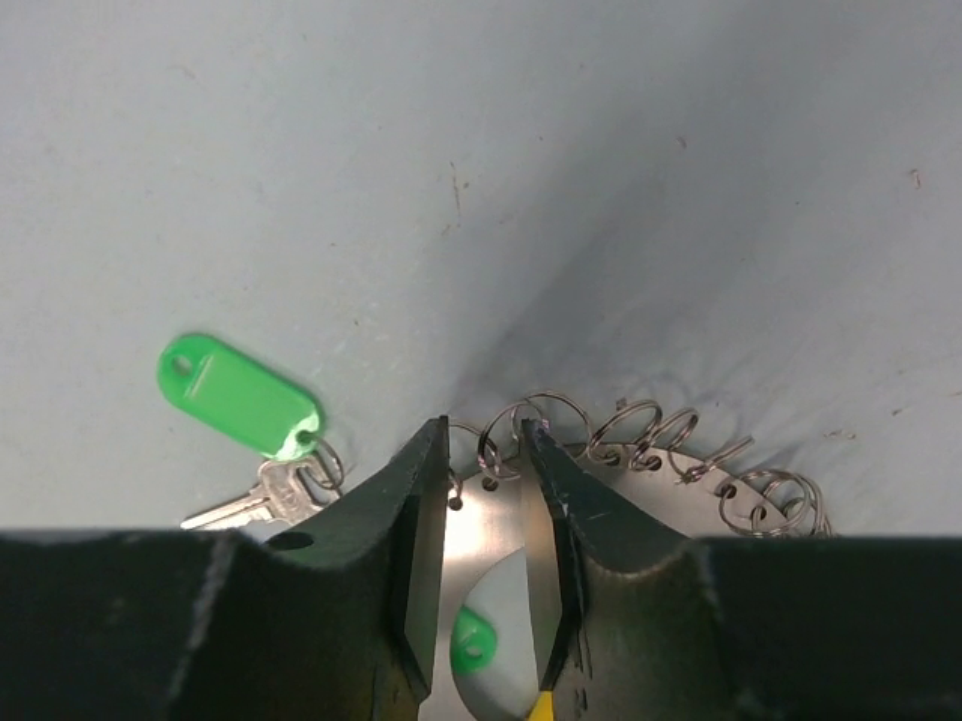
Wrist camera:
If the silver key near (278, 496) gets towed away from the middle of the image, which side goes first, right or left?
a: right
b: left
Answer: b
Splitting the photo into two halves along a vertical line through the gripper, is the green-tagged key near (208, 379) found in the right or left part?
a: left
b: right
Answer: a
From the camera's point of view, which way should the gripper move to get away from the silver key near (278, 496), left or right?
a: right
b: left
Answer: a
